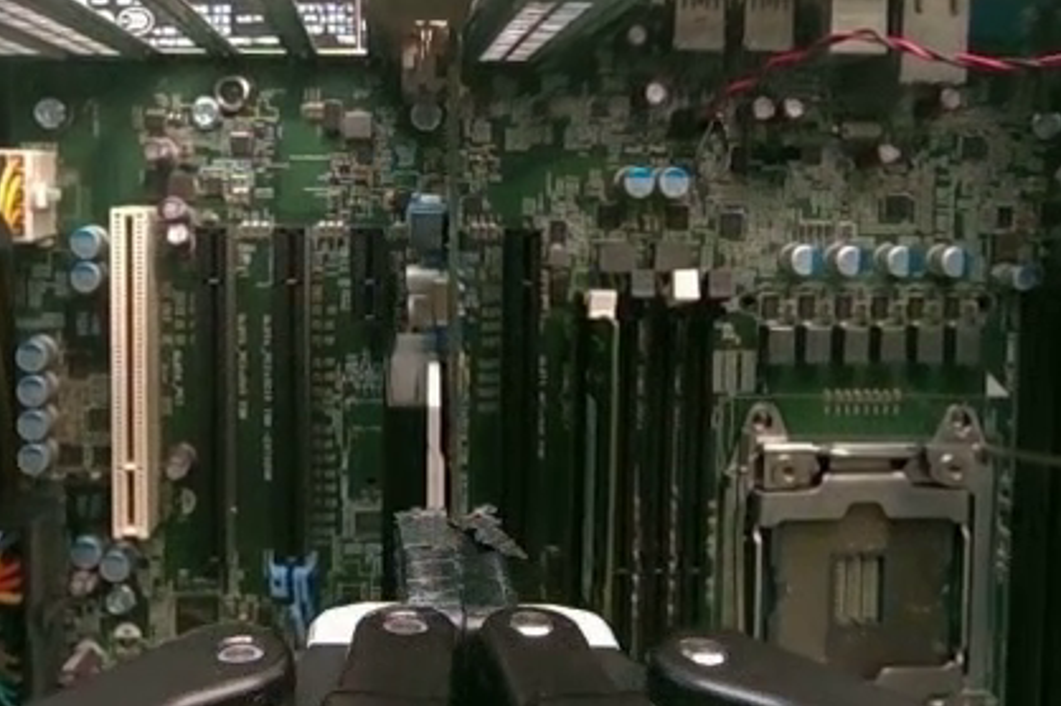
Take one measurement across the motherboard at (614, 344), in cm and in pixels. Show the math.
Actual span ≈ 27.4 cm
Opposite edges: (17, 319), (1018, 361)
Span in pixels = √((1018 - 17)² + (361 - 319)²) = 1002 px
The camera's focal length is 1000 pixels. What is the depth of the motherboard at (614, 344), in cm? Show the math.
Depth = focal length × actual span / span in pixels = 1000 × 27.4 / 1002 = 27.3 cm
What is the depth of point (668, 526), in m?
0.272
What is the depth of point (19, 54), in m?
0.251
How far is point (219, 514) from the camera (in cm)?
26.6
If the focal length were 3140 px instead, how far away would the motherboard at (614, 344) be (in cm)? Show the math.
Depth = focal length × actual span / span in pixels = 3140 × 27.4 / 1002 = 85.9 cm
